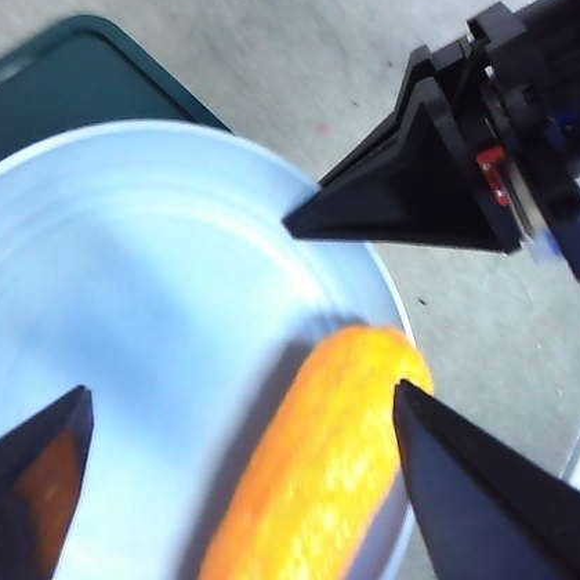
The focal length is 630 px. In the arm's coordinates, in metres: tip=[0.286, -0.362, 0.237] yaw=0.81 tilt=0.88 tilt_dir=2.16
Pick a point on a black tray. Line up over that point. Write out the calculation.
Black tray: pixel (83, 72)
Going straight down, the gripper lands at: (157, 494)
Offset right in the picture ≈ -0.055 m
Offset up in the picture ≈ 0.251 m
Picture right, in the arm's axes = (cos(yaw), sin(yaw)) = (cos(0.81), sin(0.81)) = (0.689, 0.724)
Picture up, in the arm's axes = (-sin(yaw), cos(yaw)) = (-0.724, 0.689)
Move = offset right × picture right + offset up × picture up = -0.055 × (0.689, 0.724) + 0.251 × (-0.724, 0.689) = (-0.220, 0.133) m
Goal = tip + move = (0.286, -0.362) + (-0.220, 0.133) = (0.066, -0.229) m
Length of the move = √((-0.220)² + 0.133²) = 0.257 m
Lined up already (within 0.02 m)? 0.257 ≥ 0.02, so no
